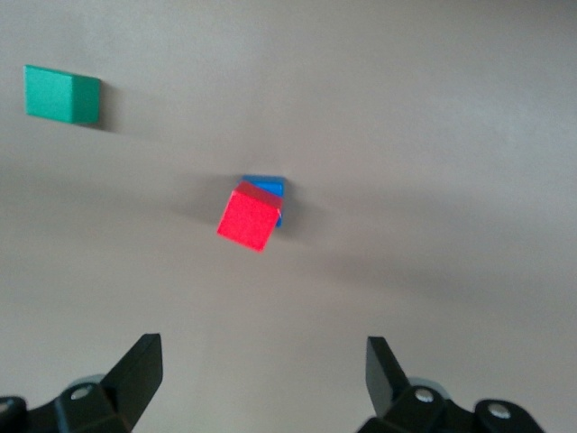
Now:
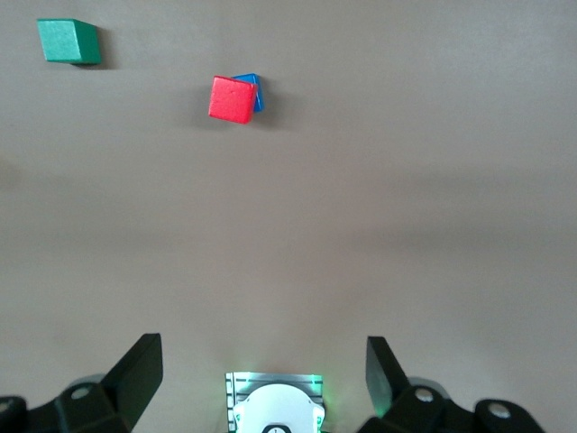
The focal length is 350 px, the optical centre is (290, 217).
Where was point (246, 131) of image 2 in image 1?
hidden
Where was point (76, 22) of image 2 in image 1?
[75, 76]
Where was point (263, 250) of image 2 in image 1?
[246, 366]
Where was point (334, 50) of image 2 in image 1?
[381, 169]
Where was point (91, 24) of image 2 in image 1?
[95, 78]
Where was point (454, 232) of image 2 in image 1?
[469, 387]
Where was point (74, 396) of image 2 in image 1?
on the gripper
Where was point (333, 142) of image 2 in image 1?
[355, 267]
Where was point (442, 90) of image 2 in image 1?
[491, 238]
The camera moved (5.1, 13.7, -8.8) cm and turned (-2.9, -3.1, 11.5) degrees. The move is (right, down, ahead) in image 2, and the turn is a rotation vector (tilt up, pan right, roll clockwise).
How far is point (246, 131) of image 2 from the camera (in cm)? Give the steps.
Match in image 1: hidden, so can't triangulate
Depth by eye ≈ 52.8 cm
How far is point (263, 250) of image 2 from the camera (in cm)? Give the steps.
Match in image 1: (246, 366)
Lens distortion: small
Without the rotation = (246, 366) rotated by (2.9, 3.1, -11.5) degrees = (294, 349)
Disparity in y = 349 - 250 = 99 px
Pixels from centre = 349 - 217 = 132 px
Depth = (focal length · move down - pixels from centre · move ahead) / disparity = (350 · 13.7 - 132 · (-8.8)) / 99 = (4795 - (-1161.6)) / 99 = 5956.6 / 99 = 60.2 cm
